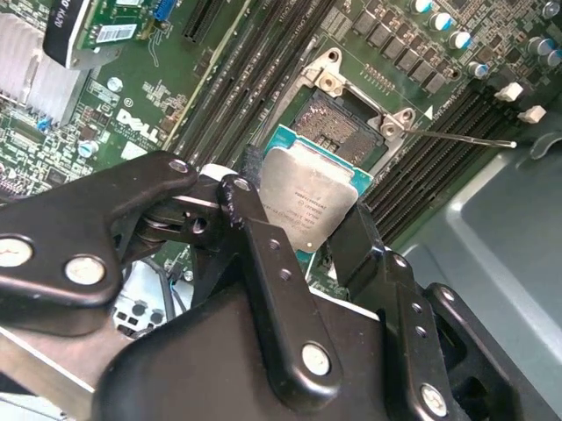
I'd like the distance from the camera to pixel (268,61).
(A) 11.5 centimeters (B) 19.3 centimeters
(B) 19.3 centimeters
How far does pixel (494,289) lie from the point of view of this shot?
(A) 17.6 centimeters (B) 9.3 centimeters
(A) 17.6 centimeters
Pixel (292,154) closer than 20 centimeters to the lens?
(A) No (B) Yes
(B) Yes
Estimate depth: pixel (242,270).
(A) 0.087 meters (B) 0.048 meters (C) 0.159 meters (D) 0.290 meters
(A) 0.087 meters
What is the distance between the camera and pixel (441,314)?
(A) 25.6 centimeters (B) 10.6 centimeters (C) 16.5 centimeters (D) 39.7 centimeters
(B) 10.6 centimeters
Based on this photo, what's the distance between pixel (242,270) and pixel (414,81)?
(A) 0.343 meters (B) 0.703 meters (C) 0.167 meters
(C) 0.167 meters
